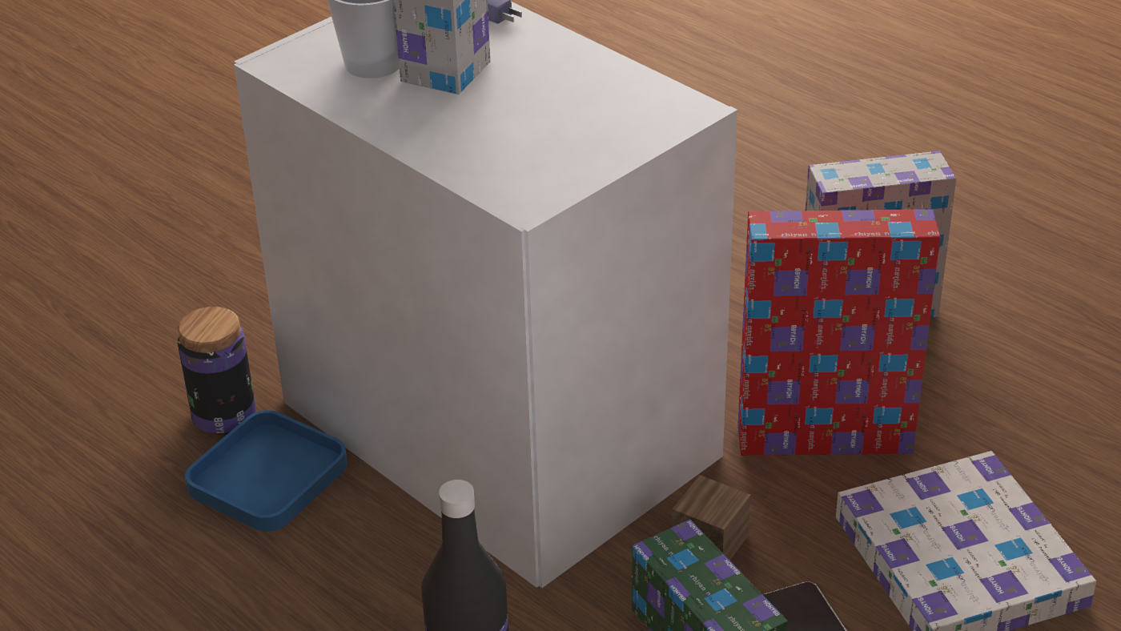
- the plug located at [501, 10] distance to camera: 1.95 m
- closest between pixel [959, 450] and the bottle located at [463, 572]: The bottle located at [463, 572]
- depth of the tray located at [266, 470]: 2.08 m
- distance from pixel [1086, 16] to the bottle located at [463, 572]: 1.64 m
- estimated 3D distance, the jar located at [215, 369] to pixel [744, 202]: 0.77 m
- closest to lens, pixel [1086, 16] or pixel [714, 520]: Pixel [714, 520]
